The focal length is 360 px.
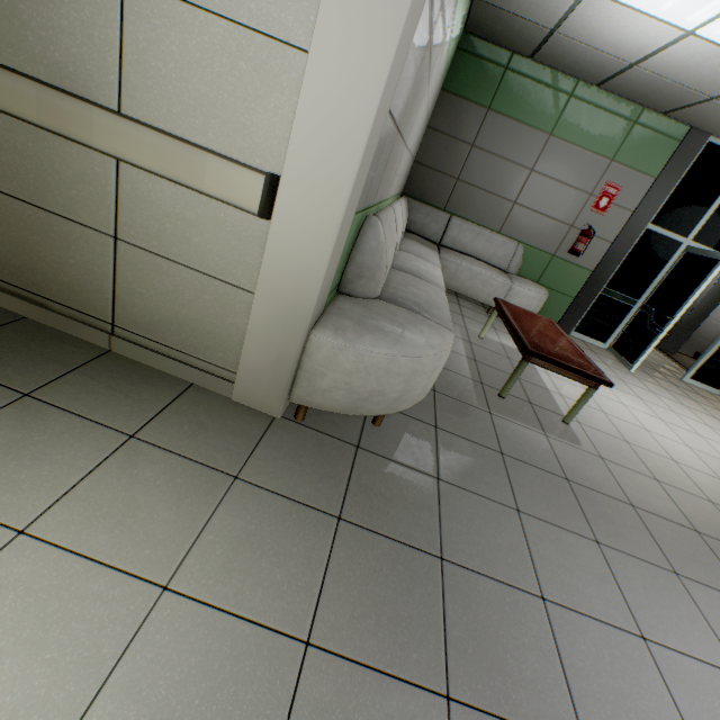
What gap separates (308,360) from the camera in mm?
1836

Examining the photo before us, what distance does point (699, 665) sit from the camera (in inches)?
64.2

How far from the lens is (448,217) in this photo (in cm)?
590

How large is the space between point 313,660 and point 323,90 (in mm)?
1970

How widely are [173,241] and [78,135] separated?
0.53m

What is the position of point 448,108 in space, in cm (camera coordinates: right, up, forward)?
(133, 379, 543)

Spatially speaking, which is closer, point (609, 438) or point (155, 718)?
point (155, 718)

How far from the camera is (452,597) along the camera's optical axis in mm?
1494

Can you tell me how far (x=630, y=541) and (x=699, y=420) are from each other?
3.99 metres

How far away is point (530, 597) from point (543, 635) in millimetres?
145

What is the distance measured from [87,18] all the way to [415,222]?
5027 millimetres

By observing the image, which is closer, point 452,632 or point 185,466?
point 452,632

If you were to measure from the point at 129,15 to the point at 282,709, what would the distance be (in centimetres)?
241

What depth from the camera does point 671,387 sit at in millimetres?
5887

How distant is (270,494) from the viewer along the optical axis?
5.28ft

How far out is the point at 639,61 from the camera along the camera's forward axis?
402 centimetres

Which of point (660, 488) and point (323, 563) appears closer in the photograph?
point (323, 563)

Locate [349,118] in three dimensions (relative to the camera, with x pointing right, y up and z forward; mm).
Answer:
(-40, 913, 1361)

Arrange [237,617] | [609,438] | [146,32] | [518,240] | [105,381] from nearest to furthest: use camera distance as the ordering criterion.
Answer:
1. [237,617]
2. [146,32]
3. [105,381]
4. [609,438]
5. [518,240]

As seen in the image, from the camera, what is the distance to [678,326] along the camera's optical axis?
845cm

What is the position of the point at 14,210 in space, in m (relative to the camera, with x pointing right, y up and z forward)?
(-1.71, 0.74, 1.78)

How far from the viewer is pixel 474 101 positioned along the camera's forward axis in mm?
5340

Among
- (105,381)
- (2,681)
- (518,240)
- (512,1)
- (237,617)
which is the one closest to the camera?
(2,681)
